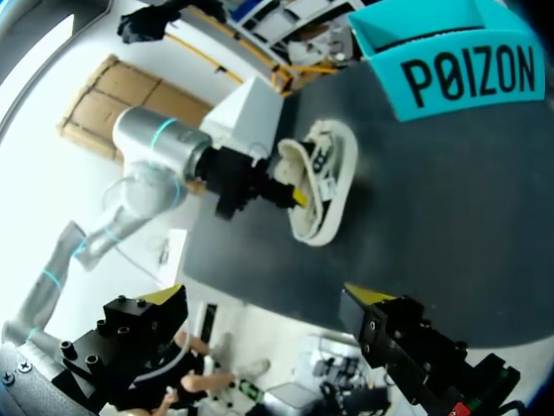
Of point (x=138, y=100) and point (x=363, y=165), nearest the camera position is point (x=363, y=165).
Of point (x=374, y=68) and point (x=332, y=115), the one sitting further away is point (x=332, y=115).
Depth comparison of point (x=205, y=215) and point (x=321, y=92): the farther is point (x=205, y=215).
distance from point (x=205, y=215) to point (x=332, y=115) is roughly 578 mm
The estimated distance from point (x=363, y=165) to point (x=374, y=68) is 184 mm.
